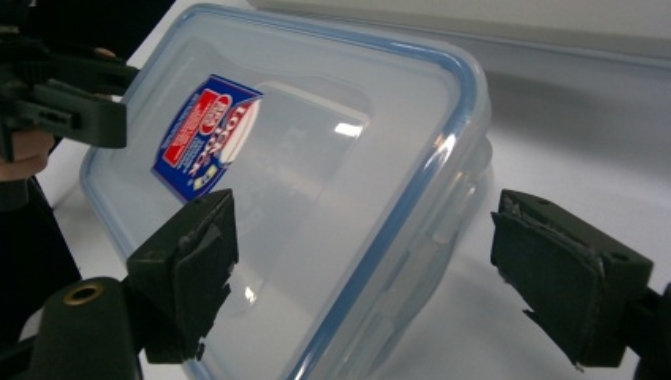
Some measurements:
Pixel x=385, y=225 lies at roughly 8.9cm from the camera.
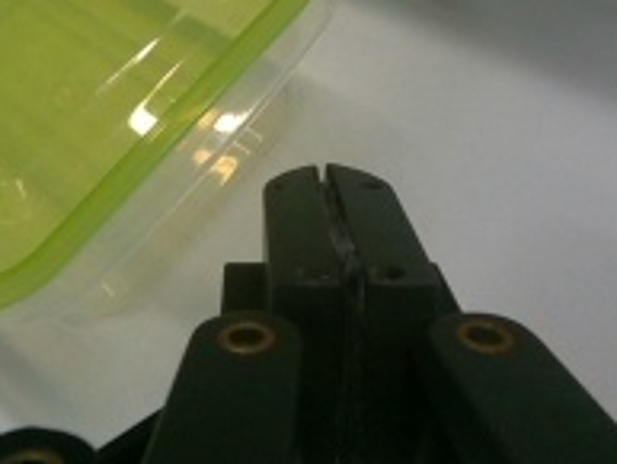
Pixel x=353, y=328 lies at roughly 8.1cm from the camera.
